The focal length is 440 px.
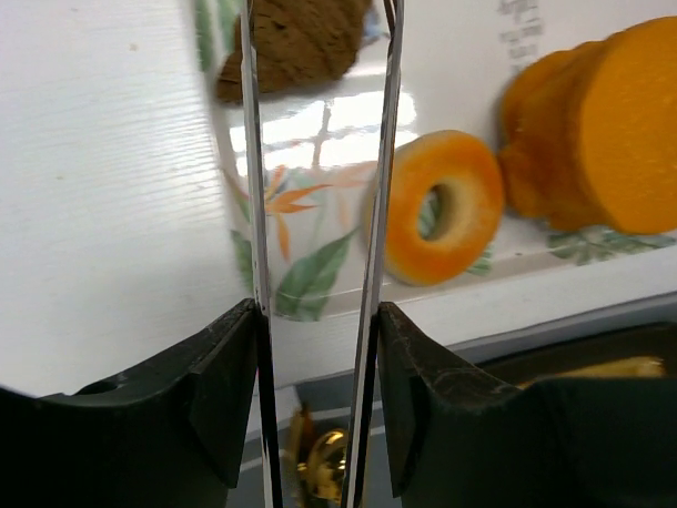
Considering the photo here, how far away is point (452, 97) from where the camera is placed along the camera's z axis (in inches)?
11.43

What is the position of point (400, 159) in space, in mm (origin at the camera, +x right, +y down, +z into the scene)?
(37, -57, 262)

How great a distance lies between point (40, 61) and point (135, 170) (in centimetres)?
7.9

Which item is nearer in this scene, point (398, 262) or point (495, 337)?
point (398, 262)

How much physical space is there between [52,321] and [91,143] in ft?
0.37

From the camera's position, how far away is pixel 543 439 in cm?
3.9

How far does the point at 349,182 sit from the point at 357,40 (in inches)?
3.33

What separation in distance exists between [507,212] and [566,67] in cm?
9.9

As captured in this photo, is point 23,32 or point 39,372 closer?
point 23,32

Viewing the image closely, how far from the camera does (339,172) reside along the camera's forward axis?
0.28m

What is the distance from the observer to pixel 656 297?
339 mm

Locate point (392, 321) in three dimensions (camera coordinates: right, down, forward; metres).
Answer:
(0.015, 0.019, 0.121)

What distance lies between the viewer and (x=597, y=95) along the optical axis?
21.1 centimetres

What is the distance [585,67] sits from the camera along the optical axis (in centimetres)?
21.7

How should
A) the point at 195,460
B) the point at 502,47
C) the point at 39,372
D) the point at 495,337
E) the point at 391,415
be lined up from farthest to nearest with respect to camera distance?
1. the point at 495,337
2. the point at 502,47
3. the point at 39,372
4. the point at 391,415
5. the point at 195,460

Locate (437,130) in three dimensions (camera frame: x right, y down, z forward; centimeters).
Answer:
(6.6, -8.2, 29.1)

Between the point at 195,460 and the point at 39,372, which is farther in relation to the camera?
the point at 39,372

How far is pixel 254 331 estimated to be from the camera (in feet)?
0.46

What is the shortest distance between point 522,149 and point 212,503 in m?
0.25

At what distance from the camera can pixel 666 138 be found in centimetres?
22.5

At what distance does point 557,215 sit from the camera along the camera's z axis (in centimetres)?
27.3

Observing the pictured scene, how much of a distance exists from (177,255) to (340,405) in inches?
5.87

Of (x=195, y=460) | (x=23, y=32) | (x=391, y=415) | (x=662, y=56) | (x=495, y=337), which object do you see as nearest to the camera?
(x=195, y=460)
